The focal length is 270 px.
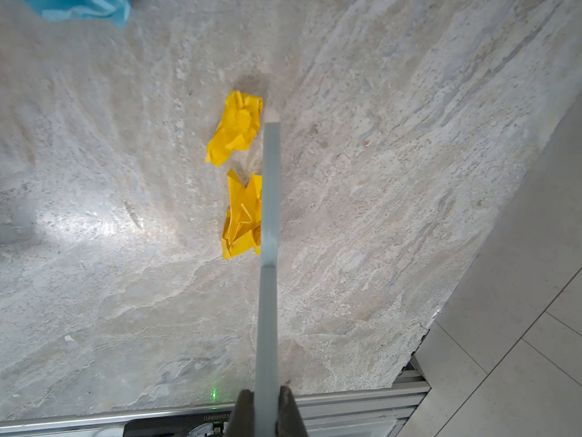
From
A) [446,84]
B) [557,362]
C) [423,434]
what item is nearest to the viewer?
[446,84]

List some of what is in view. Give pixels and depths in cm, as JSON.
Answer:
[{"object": "pale blue brush", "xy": [268, 281], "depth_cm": 10.1}]

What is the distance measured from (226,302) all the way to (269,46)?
0.600ft

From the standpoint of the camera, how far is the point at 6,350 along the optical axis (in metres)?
0.19

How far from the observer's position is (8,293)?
0.561ft

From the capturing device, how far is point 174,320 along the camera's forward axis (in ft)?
0.74

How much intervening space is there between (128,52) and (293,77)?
95 mm

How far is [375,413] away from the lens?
15.74 inches

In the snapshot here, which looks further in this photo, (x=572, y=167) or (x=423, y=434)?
(x=423, y=434)

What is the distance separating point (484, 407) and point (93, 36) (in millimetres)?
503

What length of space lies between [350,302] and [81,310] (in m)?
0.24

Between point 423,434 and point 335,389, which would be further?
point 423,434

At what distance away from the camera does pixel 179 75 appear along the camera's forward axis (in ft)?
0.53

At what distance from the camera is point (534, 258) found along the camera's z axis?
1.090 ft

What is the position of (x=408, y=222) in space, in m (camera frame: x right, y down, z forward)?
(0.104, 0.006, 0.264)

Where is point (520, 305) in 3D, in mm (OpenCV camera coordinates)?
(256, 94, 336)

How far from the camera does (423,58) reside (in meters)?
0.21

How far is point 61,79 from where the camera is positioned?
0.466 feet
